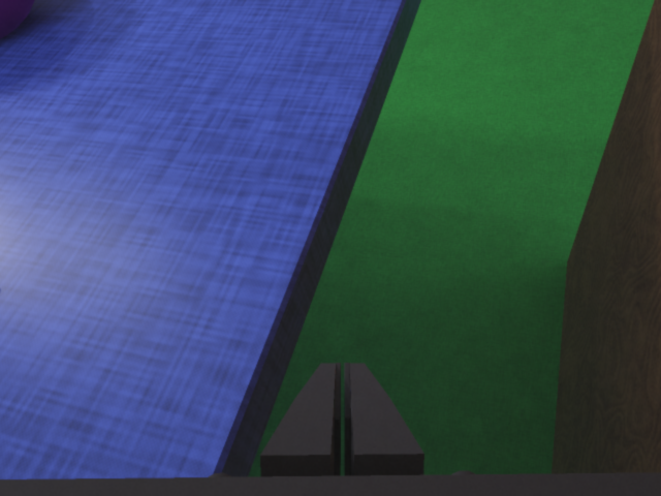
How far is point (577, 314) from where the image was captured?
0.771 meters

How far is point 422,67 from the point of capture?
1401mm

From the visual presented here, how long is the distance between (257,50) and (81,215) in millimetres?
146

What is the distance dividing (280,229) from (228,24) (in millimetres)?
184

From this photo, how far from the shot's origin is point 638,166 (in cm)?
52.7

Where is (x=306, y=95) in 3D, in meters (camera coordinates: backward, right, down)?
(-0.301, -0.013, -0.086)

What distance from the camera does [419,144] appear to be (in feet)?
4.071

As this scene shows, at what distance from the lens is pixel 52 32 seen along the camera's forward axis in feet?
1.281

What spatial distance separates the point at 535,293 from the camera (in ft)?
3.176

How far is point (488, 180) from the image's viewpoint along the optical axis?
44.98 inches

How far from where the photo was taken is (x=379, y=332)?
0.981 meters

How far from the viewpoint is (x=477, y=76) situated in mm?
1342

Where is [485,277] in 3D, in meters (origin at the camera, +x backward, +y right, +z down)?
(-1.007, 0.299, 0.057)

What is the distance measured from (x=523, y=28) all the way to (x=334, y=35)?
1.300 m

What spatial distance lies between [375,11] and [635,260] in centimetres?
33.6

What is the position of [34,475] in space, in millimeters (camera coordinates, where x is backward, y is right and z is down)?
(-201, -108, 84)
